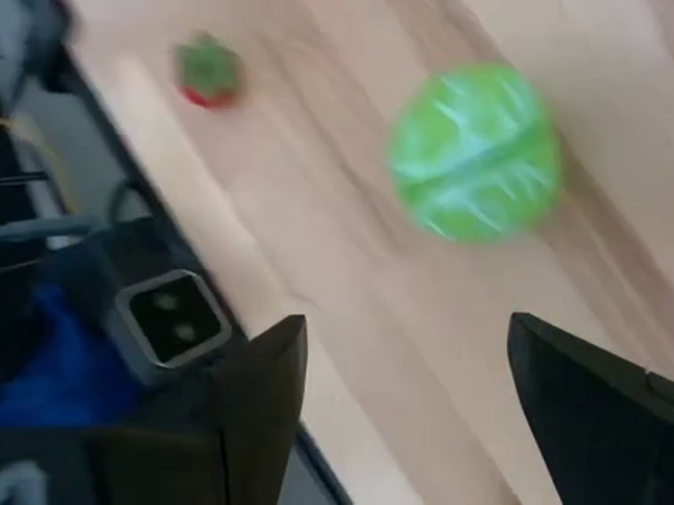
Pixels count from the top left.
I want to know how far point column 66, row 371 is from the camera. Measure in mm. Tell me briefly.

About 550 mm.

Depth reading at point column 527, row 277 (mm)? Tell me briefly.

157 mm.

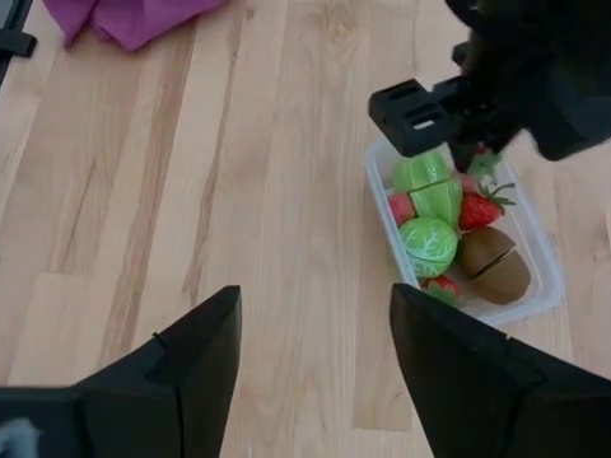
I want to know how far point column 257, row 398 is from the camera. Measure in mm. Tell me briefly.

About 330 mm.

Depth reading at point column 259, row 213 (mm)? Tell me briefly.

379 mm.

